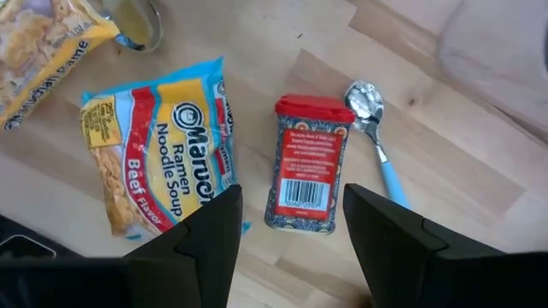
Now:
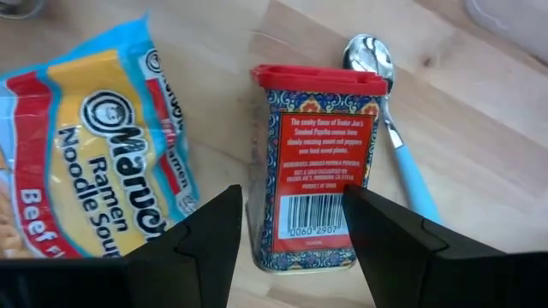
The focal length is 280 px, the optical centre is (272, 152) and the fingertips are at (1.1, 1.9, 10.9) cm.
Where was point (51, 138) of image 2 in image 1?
[152, 128]
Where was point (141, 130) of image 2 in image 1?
[206, 129]
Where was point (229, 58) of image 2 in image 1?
[270, 87]
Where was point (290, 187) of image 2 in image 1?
[288, 174]
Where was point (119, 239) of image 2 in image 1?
[182, 200]
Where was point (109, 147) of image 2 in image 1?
[186, 138]
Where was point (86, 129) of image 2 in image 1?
[173, 125]
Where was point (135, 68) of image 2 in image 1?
[210, 91]
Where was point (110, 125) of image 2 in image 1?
[188, 124]
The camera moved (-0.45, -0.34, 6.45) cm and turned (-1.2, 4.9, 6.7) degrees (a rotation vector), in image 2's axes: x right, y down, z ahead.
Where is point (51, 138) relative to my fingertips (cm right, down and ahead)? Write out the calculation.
In image 1: (152, 128)
Lens distortion: small
Without the rotation = (152, 128) rotated by (1.2, -4.9, -6.7) degrees = (120, 137)
Disparity in x = 120 − 51 = 69 px
Pixels from centre = 120 − 272 = -152 px
Depth = (focal length × move right − pixels from centre × move ahead) / disparity = (280 × (-0.45) − (-152) × 6.45) / 69 = (-126 − (-980.4)) / 69 = 854.4 / 69 = 12.4 cm
Right of the camera = (x − centre x) × depth / focal length = (51 − 272) × 12.4 / 280 = -9.8 cm
Down from the camera = (y − centre y) × depth / focal length = (138 − 152) × 12.4 / 280 = -0.6 cm
From the fingertips = (right, down, depth) − fingertips = (-9.8, -0.6, 12.4) − (1.1, 1.9, 10.9) = (-10.9, -2.5, 1.5) cm
If I closed now, would that point be between the fingertips? no
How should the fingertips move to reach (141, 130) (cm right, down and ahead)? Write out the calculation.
In image 1: (206, 129)
Lens distortion: small
Without the rotation = (206, 129) rotated by (1.2, -4.9, -6.7) degrees = (177, 132)
Disparity in x = 177 − 141 = 36 px
Pixels from centre = 177 − 272 = -95 px
Depth = (focal length × move right − pixels from centre × move ahead) / disparity = (280 × (-0.45) − (-95) × 6.45) / 36 = (-126 − (-612.75)) / 36 = 486.75 / 36 = 13.5 cm
Right of the camera = (x − centre x) × depth / focal length = (141 − 272) × 13.5 / 280 = -6.3 cm
Down from the camera = (y − centre y) × depth / focal length = (130 − 152) × 13.5 / 280 = -1.1 cm
From the fingertips = (right, down, depth) − fingertips = (-6.3, -1.1, 13.5) − (1.1, 1.9, 10.9) = (-7.4, -3.0, 2.6) cm
If I closed now, would that point be between the fingertips? no
